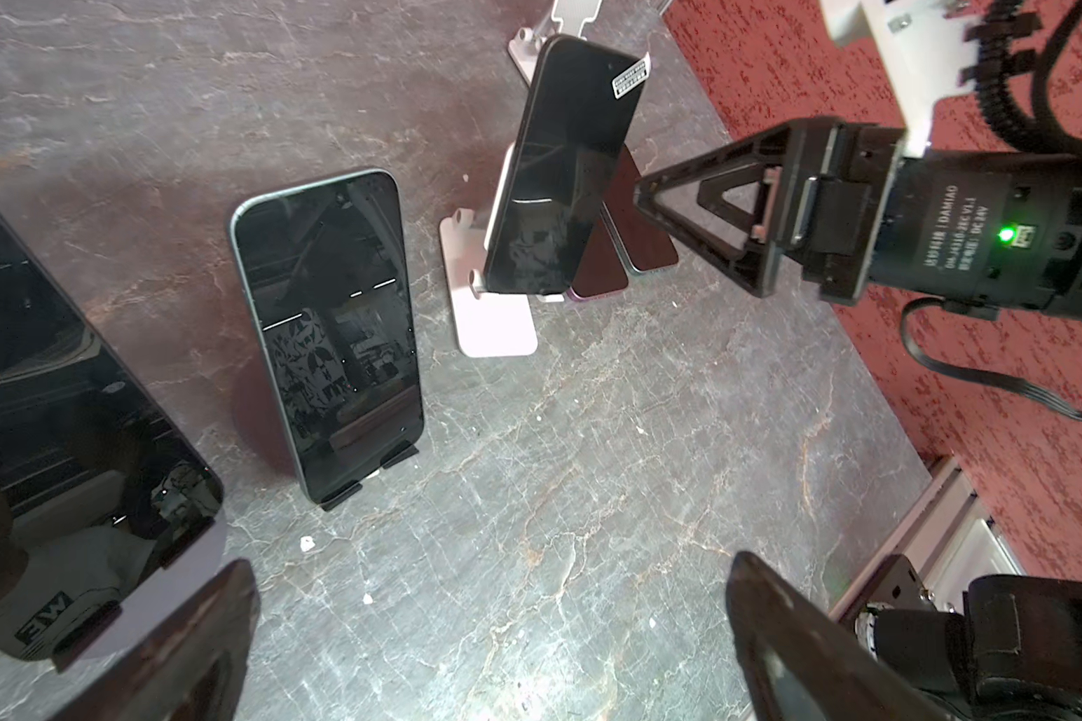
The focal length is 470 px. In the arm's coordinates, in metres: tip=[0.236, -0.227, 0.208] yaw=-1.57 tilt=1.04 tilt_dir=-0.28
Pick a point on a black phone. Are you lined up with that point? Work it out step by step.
Black phone: at (589, 80)
Going straight down, the gripper lands at: (333, 585)
Error right in the image ≈ 0.076 m
Error up in the image ≈ 0.229 m
Image right, in the arm's axes = (cos(yaw), sin(yaw)) = (cos(-1.57), sin(-1.57)) = (0.001, -1.000)
Image up, in the arm's axes = (-sin(yaw), cos(yaw)) = (1.000, 0.001)
Move = error right · image right + error up · image up = 0.076 · (0.001, -1.000) + 0.229 · (1.000, 0.001) = (0.229, -0.076) m
Target = tip + move = (0.236, -0.227) + (0.229, -0.076) = (0.465, -0.303) m
Distance to move = √(0.229² + (-0.076)²) = 0.241 m
Lined up (within 0.02 m)? 0.241 ≥ 0.02, so no
